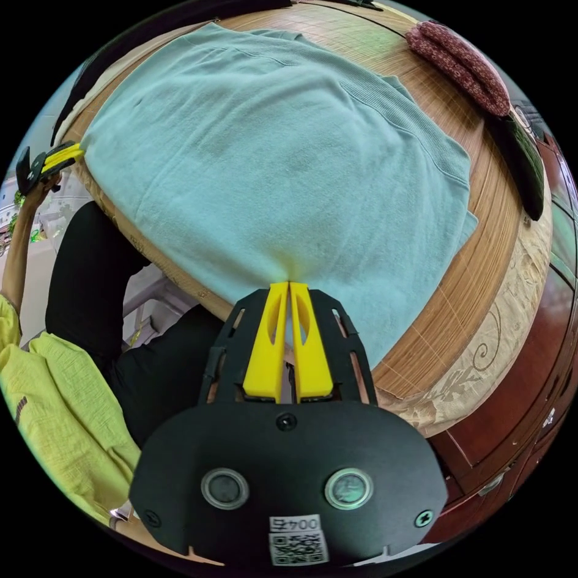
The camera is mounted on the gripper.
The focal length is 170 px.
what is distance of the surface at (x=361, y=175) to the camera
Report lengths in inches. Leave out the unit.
5.9
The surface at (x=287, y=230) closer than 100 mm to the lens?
nope
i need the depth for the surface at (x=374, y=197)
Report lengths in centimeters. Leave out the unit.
15.9
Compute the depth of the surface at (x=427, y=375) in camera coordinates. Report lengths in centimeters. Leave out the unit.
26.5
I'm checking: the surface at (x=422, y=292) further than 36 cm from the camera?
nope
